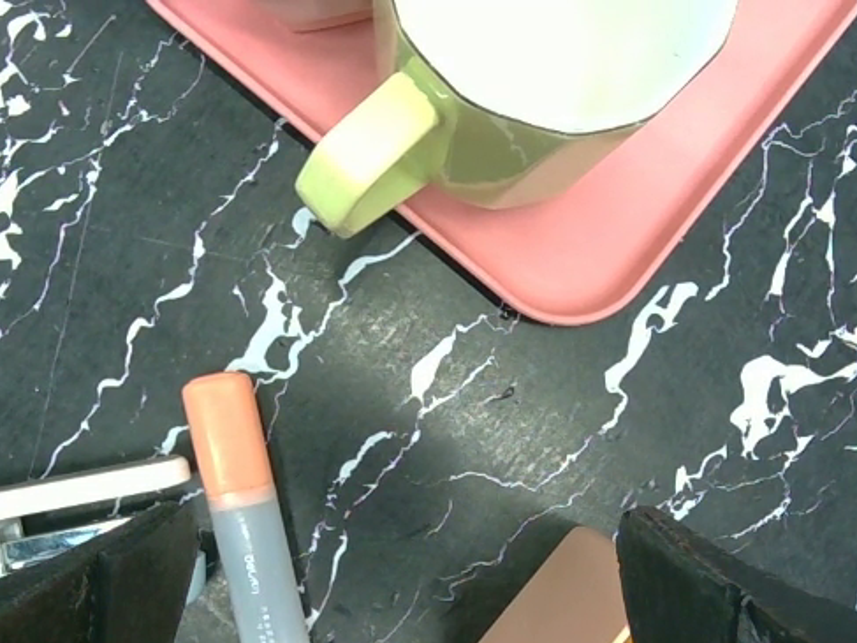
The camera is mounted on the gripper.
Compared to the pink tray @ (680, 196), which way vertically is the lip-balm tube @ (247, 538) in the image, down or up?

down

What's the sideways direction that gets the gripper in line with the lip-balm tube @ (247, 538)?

left

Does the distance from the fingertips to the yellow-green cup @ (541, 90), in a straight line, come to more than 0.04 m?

Yes.

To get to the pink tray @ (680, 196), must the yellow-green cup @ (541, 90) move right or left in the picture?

right

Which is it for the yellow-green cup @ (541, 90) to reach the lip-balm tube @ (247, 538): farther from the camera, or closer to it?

farther

